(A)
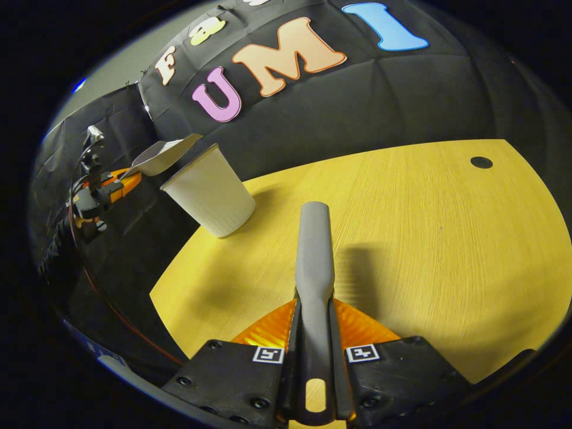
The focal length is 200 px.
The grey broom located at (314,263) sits 14.3 cm from the camera.
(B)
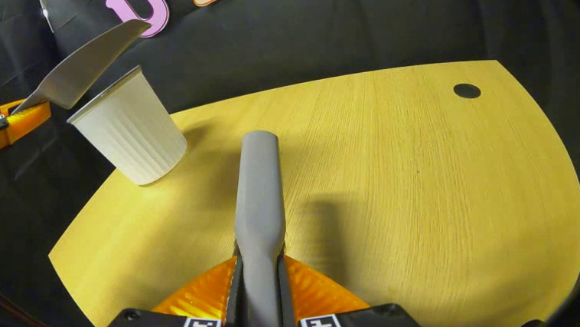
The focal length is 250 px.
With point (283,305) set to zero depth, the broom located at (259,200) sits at 6.0 cm.
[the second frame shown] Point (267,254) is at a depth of 12.5 cm.
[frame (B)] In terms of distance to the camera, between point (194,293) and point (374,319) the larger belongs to point (194,293).
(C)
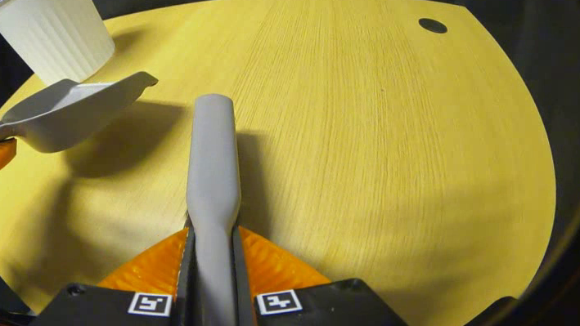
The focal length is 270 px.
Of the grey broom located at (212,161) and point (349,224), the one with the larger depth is point (349,224).
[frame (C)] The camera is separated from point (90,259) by 18.2 cm.
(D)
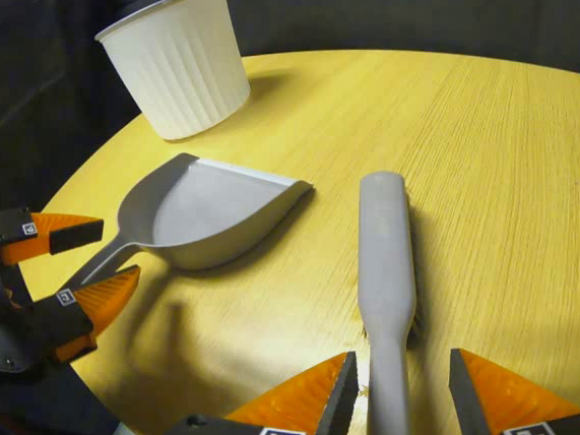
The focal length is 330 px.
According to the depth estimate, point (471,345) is 15.9 cm from the camera.
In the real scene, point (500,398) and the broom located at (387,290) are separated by 8.5 cm, point to point.
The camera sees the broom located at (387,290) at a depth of 15.5 cm.
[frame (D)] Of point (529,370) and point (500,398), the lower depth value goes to point (500,398).
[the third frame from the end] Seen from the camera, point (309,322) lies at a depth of 7.2 cm.
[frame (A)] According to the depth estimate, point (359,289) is 22.4 cm from the camera.
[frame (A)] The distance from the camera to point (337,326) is 9.1 cm.
